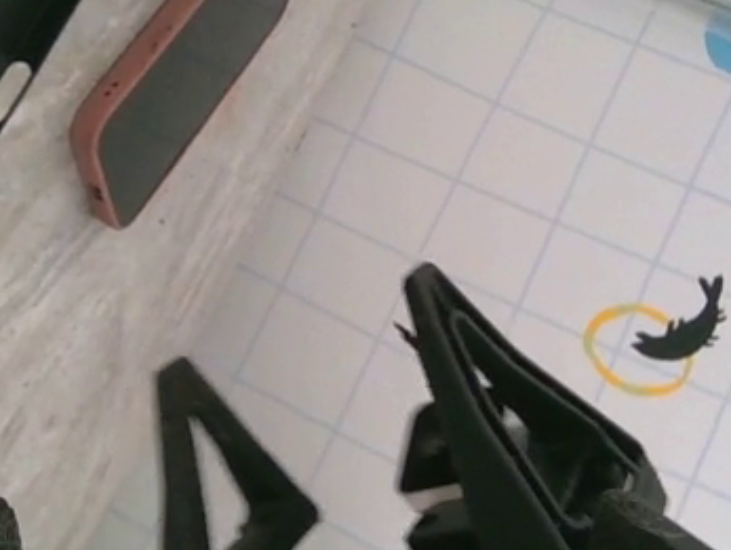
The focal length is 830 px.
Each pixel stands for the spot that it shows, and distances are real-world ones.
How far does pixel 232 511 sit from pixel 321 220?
0.771 ft

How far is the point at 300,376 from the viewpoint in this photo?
0.644m

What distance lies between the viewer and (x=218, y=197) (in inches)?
18.46

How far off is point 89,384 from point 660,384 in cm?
43.0

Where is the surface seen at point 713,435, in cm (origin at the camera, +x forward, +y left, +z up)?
(63.6, -25.6, -11.8)

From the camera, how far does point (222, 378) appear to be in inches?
25.48

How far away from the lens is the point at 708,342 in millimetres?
646

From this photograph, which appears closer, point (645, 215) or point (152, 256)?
point (152, 256)

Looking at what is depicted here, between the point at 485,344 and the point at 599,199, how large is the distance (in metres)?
0.495

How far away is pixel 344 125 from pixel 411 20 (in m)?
0.106

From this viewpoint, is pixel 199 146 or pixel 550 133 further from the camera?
pixel 550 133

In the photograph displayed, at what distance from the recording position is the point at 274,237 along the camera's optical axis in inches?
26.00

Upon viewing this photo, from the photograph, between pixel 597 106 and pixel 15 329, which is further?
pixel 597 106

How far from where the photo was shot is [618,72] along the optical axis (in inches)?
26.67

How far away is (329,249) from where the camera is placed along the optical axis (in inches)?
25.93

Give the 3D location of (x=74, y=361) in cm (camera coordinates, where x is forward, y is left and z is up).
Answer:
(37.2, 13.5, -4.0)

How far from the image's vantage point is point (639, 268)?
65.5 centimetres
